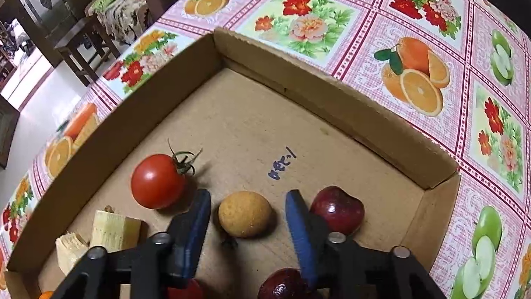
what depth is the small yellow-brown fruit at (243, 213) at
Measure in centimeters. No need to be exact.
11

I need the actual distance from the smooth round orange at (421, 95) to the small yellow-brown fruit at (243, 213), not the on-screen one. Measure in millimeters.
171

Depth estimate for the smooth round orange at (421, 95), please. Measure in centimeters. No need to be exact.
15

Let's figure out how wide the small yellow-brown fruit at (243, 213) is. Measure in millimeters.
28

